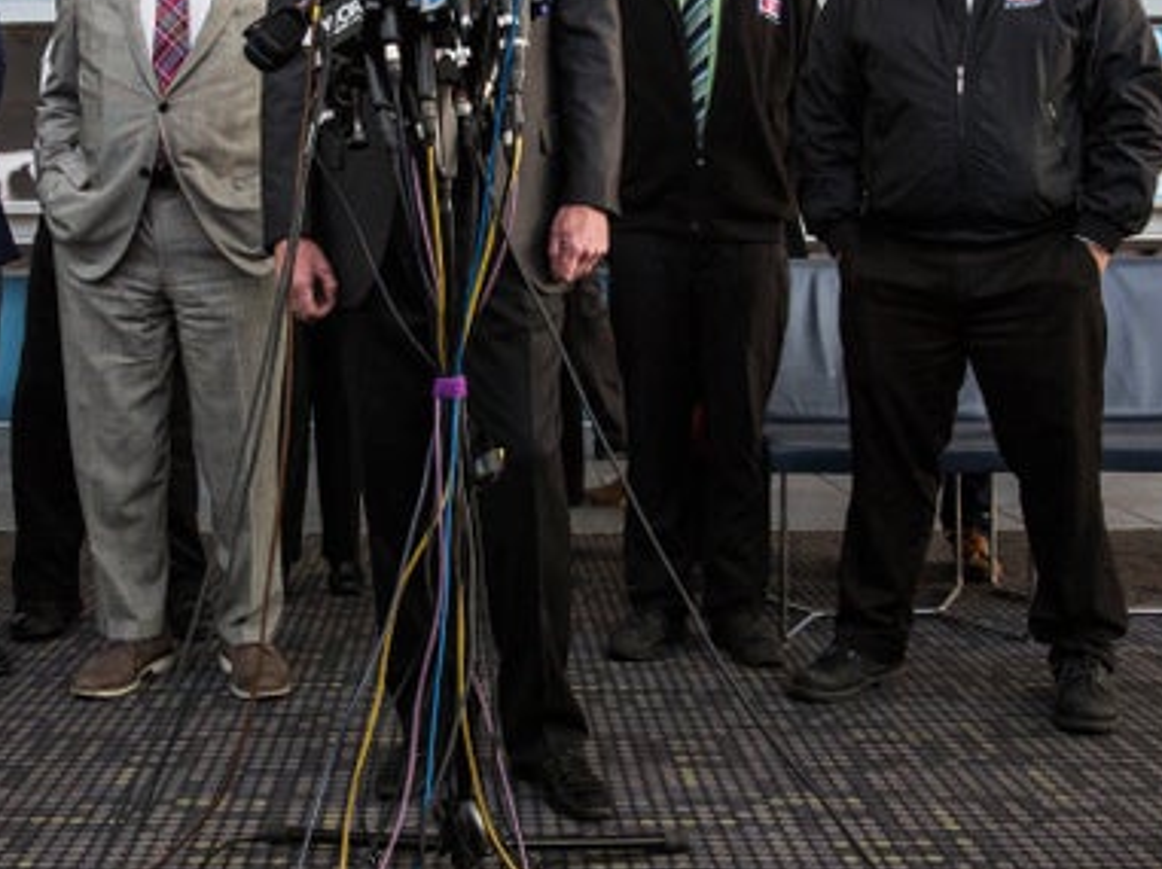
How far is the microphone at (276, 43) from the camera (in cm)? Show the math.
Opposite edges: (276, 9), (276, 71)
Actual size across the view ≈ 8.1 cm
Apparent size = 71 − 9 = 62 px
Focal length ≈ 1340 px
Distance = focal length × actual size / apparent size = 1340 × 8.1 / 62 = 175.1 cm
